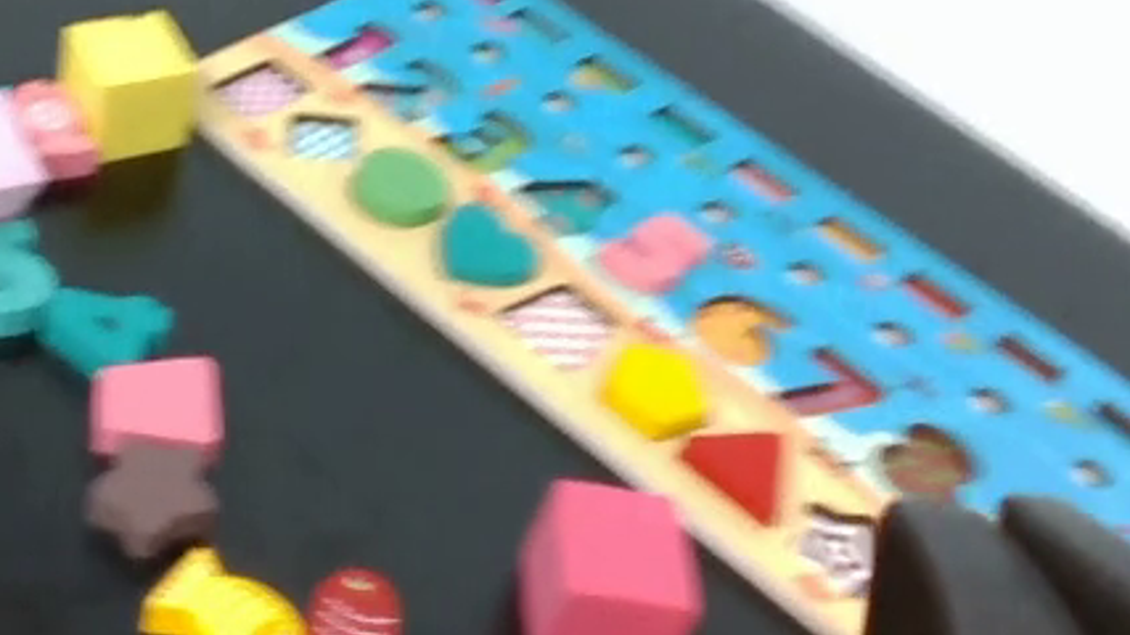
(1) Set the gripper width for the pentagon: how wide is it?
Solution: approx. 0.032 m
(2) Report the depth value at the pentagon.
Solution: approx. 0.493 m
